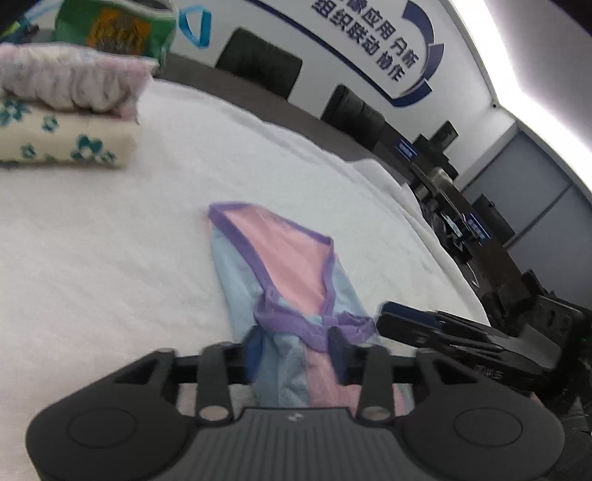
Prompt: Give the 3D distance separating the spot at pixel (326, 37) and the spot at pixel (229, 117). I need it in centimeters. No need to be exact.
Response: 245 centimeters

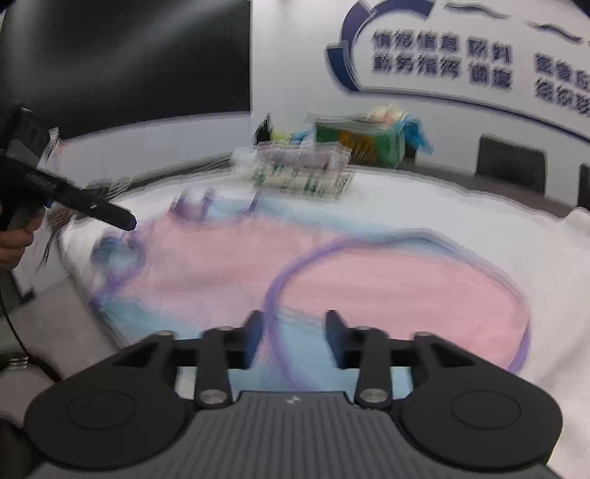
Prompt: Give the 3D distance separating the spot at pixel (166, 69) and the spot at pixel (315, 175). I need it in centimeters. No need to be exact.
Response: 210 centimeters

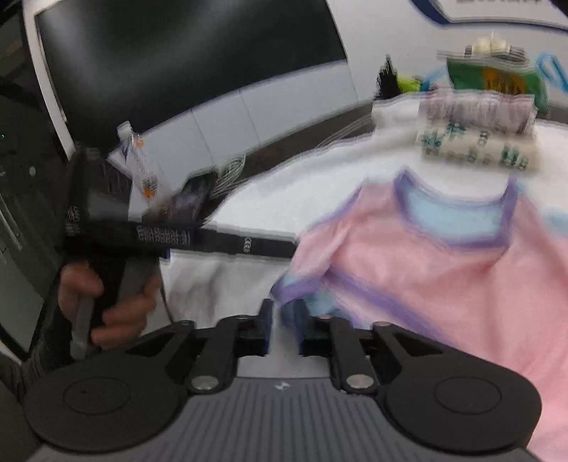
Prompt: Give the 3D distance separating the spot at pixel (81, 178) and the spot at pixel (331, 261). I need it in centimeters. No need to be exact.
Response: 21 centimeters

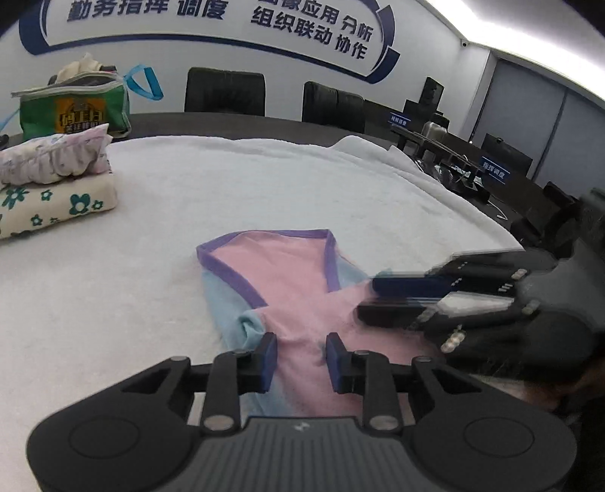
Prompt: Give the 3D distance separating the spot at pixel (411, 81) and the spot at pixel (118, 258). I need it in centimeters. No need to be exact.
Response: 407 centimeters

